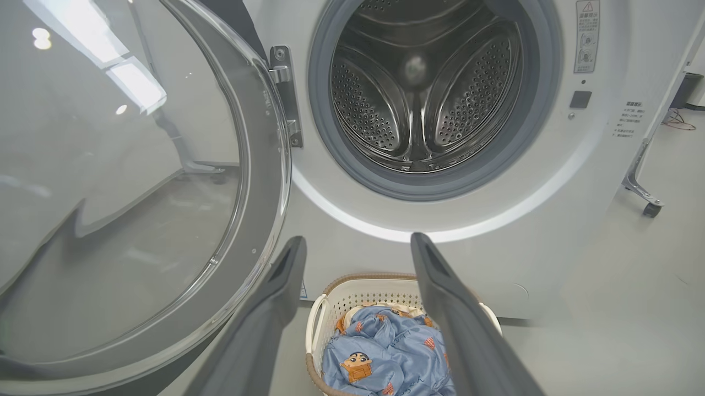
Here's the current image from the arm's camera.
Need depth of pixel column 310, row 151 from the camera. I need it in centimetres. 45 cm
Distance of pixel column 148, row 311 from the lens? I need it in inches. 9 in
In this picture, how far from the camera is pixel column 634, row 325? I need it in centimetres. 57 cm
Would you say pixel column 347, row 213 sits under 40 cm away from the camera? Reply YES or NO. NO
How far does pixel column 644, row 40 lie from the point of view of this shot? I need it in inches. 11 in
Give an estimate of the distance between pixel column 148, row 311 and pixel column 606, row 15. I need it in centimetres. 58 cm
